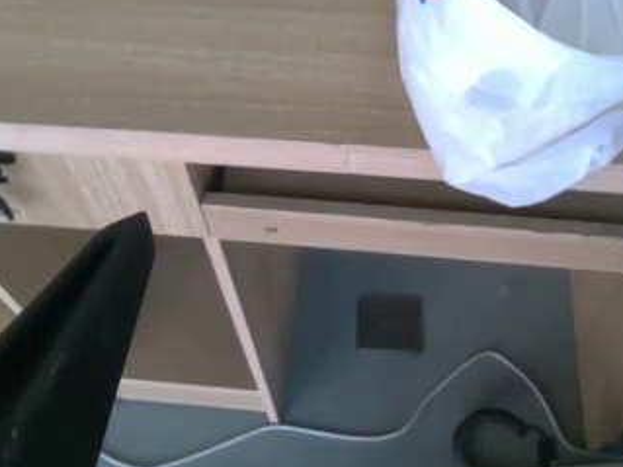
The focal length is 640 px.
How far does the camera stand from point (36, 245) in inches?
29.49

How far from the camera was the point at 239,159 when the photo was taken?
16.71 inches

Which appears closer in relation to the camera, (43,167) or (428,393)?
(43,167)

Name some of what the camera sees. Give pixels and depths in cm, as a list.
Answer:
- counter (106, 32): 47.5 cm
- bag (536, 71): 31.1 cm
- drawer (301, 233): 51.8 cm

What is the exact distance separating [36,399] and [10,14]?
484 millimetres

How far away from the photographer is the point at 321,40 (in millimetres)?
463

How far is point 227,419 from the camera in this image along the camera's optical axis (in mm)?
989

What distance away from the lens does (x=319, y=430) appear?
968 mm

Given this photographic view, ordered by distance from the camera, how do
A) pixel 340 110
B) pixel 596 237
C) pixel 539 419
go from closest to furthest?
pixel 340 110 < pixel 596 237 < pixel 539 419

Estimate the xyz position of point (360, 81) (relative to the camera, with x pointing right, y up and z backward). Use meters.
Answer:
(0.034, 0.102, -0.438)

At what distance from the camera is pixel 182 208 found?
50.6 centimetres

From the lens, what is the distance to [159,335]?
0.947 m

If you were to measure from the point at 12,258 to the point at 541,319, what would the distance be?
79.5 cm

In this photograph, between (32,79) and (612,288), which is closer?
(32,79)

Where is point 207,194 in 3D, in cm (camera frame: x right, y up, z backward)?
(-7.9, 2.9, -50.6)

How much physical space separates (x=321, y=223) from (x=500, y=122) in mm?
205

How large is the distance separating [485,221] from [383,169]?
117mm

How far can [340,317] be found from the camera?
42.07 inches
